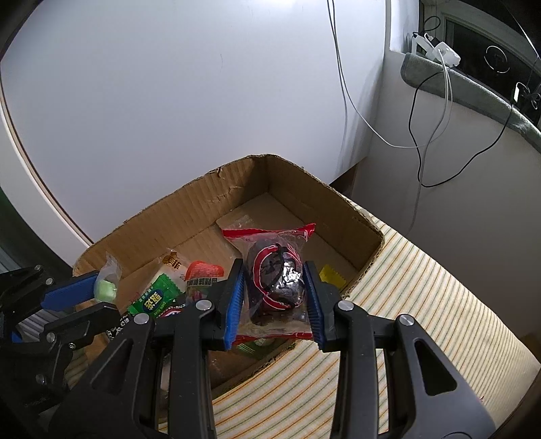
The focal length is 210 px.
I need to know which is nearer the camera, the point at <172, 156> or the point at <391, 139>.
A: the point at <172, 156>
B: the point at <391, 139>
A

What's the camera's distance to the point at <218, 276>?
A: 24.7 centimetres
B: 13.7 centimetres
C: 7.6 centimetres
B

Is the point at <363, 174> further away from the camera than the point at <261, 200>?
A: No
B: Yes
B

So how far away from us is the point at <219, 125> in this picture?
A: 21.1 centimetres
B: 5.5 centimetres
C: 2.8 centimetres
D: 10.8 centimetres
A

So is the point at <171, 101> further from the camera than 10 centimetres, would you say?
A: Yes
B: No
A

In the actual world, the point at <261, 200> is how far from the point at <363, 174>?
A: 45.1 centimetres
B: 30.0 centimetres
A

